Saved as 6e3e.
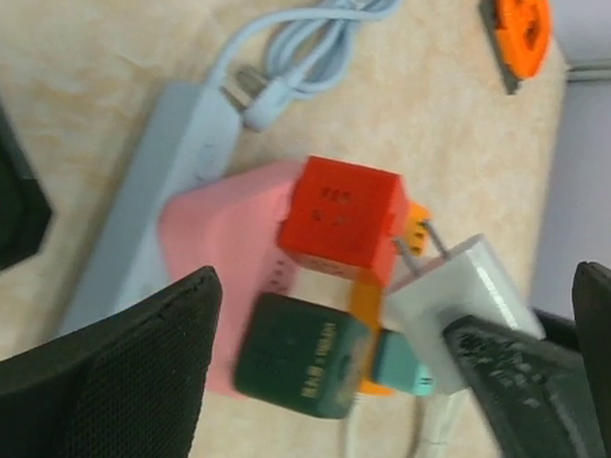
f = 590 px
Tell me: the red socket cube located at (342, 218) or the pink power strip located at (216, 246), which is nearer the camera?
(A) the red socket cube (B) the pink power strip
(B) the pink power strip
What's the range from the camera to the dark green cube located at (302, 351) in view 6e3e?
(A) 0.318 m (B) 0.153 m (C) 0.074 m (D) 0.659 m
(A) 0.318 m
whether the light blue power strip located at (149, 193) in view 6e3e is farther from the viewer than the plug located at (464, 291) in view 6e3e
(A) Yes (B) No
(A) Yes
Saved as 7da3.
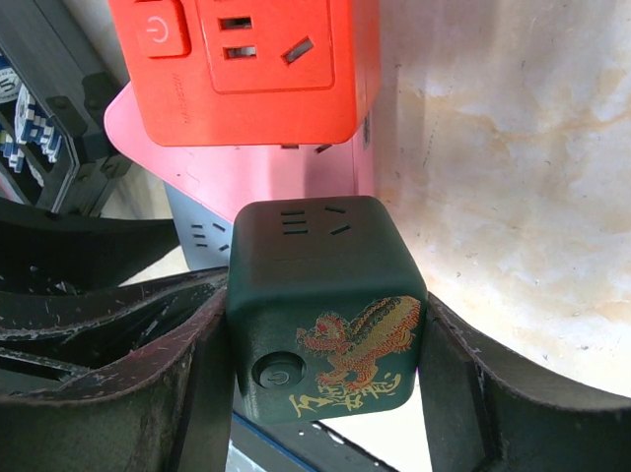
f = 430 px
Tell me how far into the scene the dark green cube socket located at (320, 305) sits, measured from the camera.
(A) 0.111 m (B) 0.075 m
(A) 0.111 m
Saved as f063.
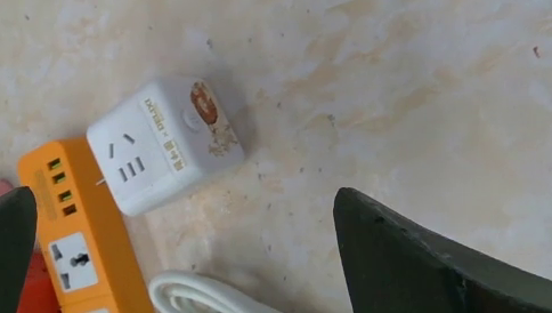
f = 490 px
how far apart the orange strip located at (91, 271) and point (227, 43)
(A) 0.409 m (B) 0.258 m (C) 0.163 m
(C) 0.163 m
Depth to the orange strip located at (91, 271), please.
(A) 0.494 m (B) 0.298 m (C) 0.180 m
(B) 0.298 m
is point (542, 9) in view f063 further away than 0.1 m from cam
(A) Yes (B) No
(A) Yes
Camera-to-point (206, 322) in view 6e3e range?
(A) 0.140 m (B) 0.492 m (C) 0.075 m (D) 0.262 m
(A) 0.140 m
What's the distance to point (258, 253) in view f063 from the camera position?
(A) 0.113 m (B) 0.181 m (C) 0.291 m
(C) 0.291 m
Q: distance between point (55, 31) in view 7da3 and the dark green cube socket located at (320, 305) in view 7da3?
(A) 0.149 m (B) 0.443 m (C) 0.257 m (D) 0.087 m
(C) 0.257 m
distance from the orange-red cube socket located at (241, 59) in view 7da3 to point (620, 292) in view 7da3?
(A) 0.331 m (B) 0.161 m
(B) 0.161 m
